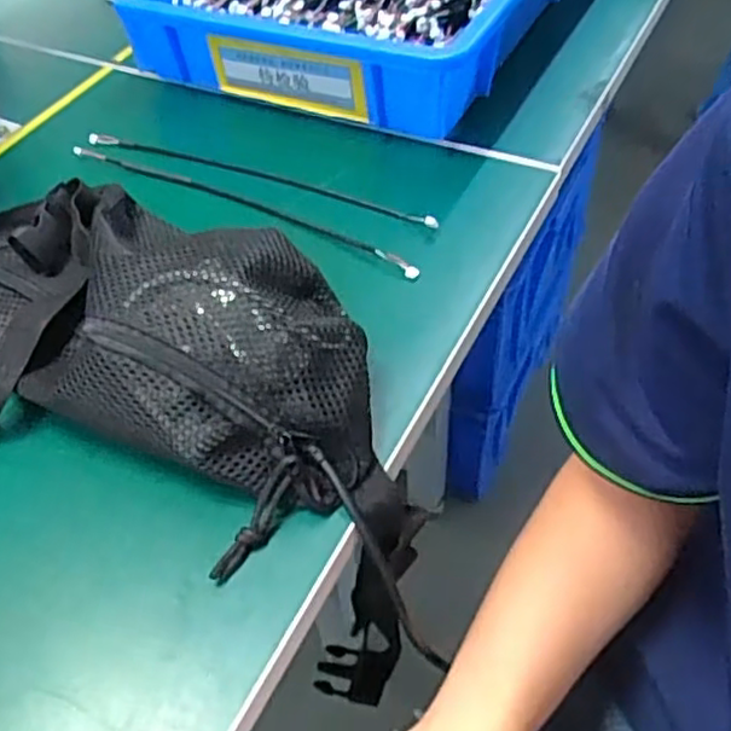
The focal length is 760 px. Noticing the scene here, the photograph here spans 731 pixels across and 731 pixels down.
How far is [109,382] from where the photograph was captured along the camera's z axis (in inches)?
13.15

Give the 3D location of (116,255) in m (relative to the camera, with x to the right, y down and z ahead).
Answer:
(-0.127, -0.056, 0.369)

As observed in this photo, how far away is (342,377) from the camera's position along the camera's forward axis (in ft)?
1.169

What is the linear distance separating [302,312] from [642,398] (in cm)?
14.9

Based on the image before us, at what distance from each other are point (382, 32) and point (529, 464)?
742 millimetres

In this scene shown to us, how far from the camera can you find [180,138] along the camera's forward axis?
1.772 feet

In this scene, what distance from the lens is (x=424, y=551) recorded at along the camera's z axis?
1123mm

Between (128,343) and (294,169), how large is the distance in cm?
22.3

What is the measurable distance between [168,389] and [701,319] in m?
0.206

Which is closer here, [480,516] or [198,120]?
[198,120]

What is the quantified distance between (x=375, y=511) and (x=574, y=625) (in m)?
0.108

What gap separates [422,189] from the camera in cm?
48.6

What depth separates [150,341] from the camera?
330 mm

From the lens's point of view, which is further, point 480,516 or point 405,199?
point 480,516

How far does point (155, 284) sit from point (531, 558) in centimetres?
22.6

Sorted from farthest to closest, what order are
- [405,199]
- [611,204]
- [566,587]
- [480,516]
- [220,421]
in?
[611,204] → [480,516] → [405,199] → [566,587] → [220,421]

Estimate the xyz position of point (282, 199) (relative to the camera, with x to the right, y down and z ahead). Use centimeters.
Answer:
(-5.5, -10.9, 48.4)

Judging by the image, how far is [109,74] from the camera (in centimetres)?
59.7

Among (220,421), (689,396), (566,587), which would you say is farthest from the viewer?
(566,587)

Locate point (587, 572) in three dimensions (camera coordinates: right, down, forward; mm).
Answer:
(103, 95, 400)

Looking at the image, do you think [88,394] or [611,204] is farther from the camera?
[611,204]

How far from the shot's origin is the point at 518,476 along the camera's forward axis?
112.7cm

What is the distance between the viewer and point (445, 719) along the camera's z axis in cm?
36.6
